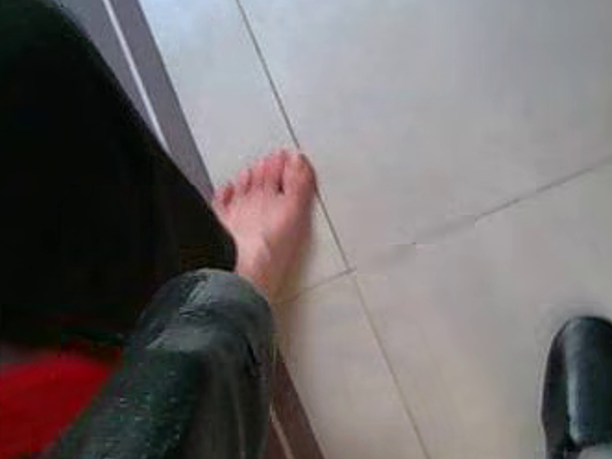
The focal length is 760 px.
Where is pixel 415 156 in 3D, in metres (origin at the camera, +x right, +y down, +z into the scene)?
(0.102, -0.068, 0.697)

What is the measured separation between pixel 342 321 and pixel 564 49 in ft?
1.062

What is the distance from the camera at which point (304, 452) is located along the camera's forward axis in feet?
2.286

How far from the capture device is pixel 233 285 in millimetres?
100

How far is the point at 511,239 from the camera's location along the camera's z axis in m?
0.665

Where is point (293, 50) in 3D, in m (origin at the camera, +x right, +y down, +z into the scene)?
(-0.010, -0.170, 0.738)

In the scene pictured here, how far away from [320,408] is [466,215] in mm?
224

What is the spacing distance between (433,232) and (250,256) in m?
0.166

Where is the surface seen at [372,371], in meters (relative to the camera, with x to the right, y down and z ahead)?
(0.062, 0.130, 0.685)

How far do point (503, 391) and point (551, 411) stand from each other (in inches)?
2.07

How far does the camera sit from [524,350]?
651 millimetres

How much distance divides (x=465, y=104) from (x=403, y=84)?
0.061m

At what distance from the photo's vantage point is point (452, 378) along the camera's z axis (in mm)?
664

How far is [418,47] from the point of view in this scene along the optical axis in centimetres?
70.8

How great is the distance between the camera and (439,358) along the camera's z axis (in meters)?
0.669

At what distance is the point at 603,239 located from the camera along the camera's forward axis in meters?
0.643

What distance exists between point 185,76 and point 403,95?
215 millimetres

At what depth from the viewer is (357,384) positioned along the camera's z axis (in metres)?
0.688
